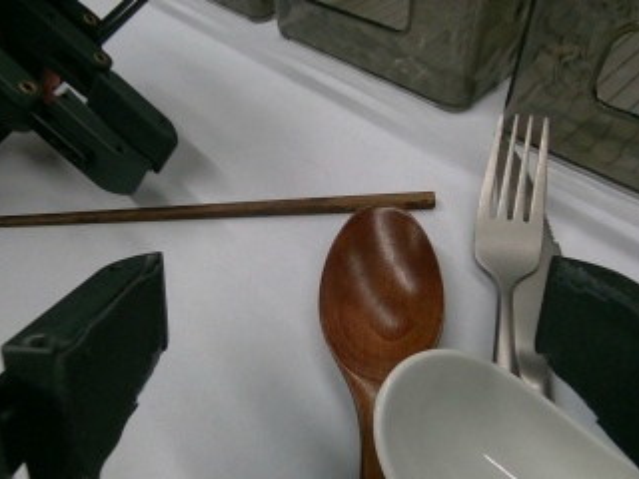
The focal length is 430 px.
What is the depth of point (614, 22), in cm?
14.4
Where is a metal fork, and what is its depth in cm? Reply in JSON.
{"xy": [508, 234], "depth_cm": 15.8}
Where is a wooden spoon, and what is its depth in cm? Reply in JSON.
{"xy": [382, 290], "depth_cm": 14.1}
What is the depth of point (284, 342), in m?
0.15
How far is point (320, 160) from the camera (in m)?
0.21
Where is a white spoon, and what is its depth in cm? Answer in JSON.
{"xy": [492, 424], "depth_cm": 10.7}
